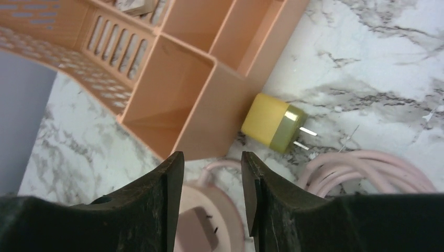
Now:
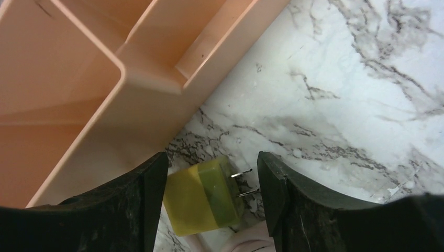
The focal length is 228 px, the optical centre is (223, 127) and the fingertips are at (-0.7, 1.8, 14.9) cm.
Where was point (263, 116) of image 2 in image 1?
[305, 89]
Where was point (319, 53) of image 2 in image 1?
[336, 34]
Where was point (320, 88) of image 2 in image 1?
[343, 58]
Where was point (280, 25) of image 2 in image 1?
[302, 25]
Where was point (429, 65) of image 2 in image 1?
[426, 16]
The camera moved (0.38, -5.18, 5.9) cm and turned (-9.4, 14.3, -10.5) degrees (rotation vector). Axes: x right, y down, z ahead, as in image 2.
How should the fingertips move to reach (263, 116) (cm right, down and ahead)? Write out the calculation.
Match in image 1: (305, 89)
Lens distortion: small
Corrected for the turn = (305, 89) rotated by (9.4, -14.3, 10.5) degrees = (255, 63)
Shift in y = 63 - 116 = -53 px
Pixels from centre = 63 - 127 = -64 px
Depth = (focal length · move down - pixels from centre · move ahead) / shift = (228 · (-5.18) - (-64) · 5.9) / (-53) = (-1181.04 - (-377.6)) / (-53) = -803.44 / (-53) = 15.2 cm
Right of the camera = (x - centre x) · depth / focal length = (263 - 223) · 15.2 / 228 = 2.7 cm
Down from the camera = (y - centre y) · depth / focal length = (116 - 127) · 15.2 / 228 = -0.7 cm
Offset = (right, down, depth) - fingertips = (2.7, -0.7, 15.2) - (-0.7, 1.8, 14.9) = (3.4, -2.5, 0.3) cm
Between the fingers? no
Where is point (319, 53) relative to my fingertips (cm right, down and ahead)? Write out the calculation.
Match in image 1: (336, 34)
Lens distortion: small
Corrected for the turn = (336, 34) rotated by (9.4, -14.3, 10.5) degrees = (295, 16)
Shift in y = 16 - 53 = -37 px
Pixels from centre = 16 - 127 = -111 px
Depth = (focal length · move down - pixels from centre · move ahead) / shift = (228 · (-5.18) - (-111) · 5.9) / (-37) = (-1181.04 - (-654.9)) / (-37) = -526.14 / (-37) = 14.2 cm
Right of the camera = (x - centre x) · depth / focal length = (319 - 223) · 14.2 / 228 = 6.0 cm
Down from the camera = (y - centre y) · depth / focal length = (53 - 127) · 14.2 / 228 = -4.6 cm
Offset = (right, down, depth) - fingertips = (6.0, -4.6, 14.2) - (-0.7, 1.8, 14.9) = (6.7, -6.4, -0.7) cm
Between the fingers? no
